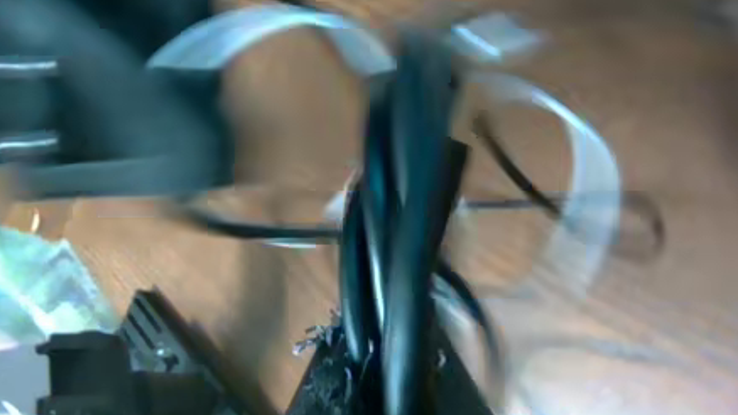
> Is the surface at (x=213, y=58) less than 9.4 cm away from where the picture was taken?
No.
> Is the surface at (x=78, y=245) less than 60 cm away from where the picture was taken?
No.
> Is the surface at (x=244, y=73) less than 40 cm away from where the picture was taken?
No.
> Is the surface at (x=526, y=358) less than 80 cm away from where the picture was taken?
Yes.
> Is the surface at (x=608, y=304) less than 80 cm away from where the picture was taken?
Yes.
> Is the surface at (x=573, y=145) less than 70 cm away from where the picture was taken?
Yes.
